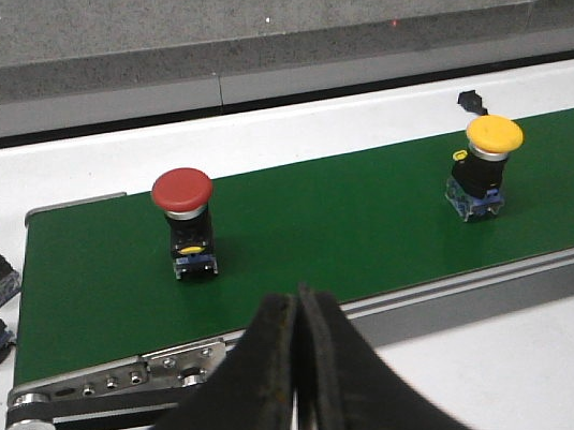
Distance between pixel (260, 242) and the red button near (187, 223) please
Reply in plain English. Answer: The distance is about 3.1 inches.
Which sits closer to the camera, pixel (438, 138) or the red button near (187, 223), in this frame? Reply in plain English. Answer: Looks like the red button near (187, 223).
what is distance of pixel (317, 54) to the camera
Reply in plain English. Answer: I'd say 23.2 inches.
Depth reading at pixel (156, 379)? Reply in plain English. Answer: I'd estimate 13.6 inches.
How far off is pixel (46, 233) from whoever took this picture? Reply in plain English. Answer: It's about 16.1 inches away.
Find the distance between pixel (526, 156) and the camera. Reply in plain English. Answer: That's 17.9 inches.
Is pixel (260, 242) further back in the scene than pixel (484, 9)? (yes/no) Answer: no
